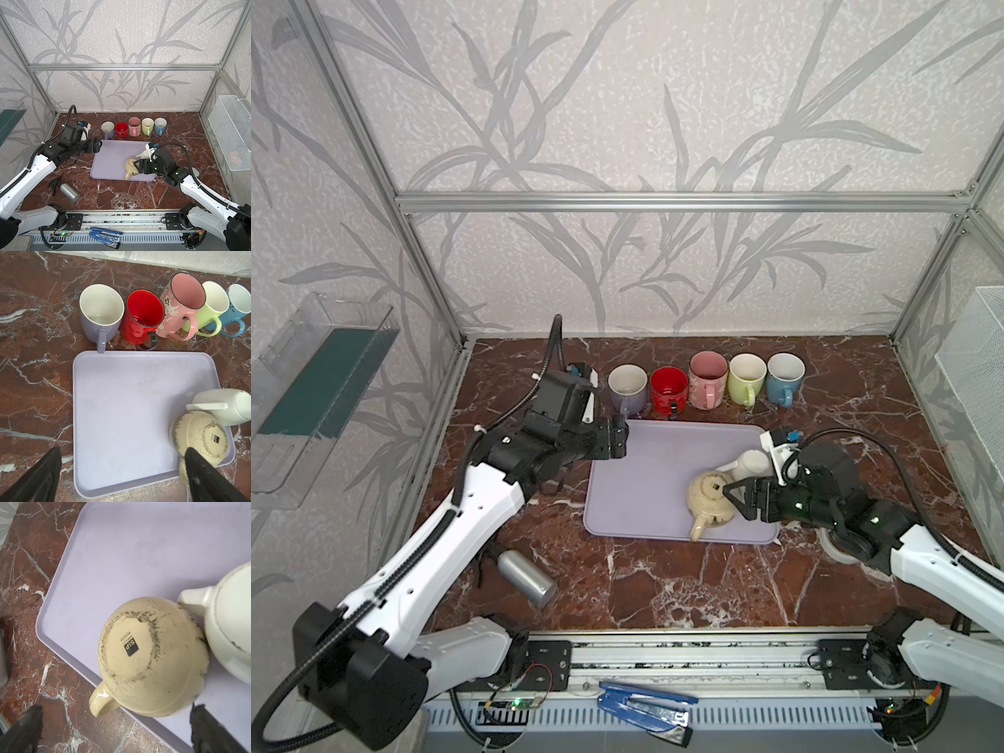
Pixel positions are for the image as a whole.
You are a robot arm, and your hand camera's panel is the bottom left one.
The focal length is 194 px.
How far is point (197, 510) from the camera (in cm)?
25.0
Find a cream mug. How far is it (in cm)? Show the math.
Pixel: (146, 650)
Opposite edges: (97, 652), (208, 669)
Span in the image = sqrt((208 - 97)**2 + (669 - 652)**2) = 112 px
True span ~ 9.0 cm
Distance from the camera = focal length * true span / span in the image = 194 * 9.0 / 112 = 15.6 cm
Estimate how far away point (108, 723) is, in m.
0.247
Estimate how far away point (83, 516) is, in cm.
38.2
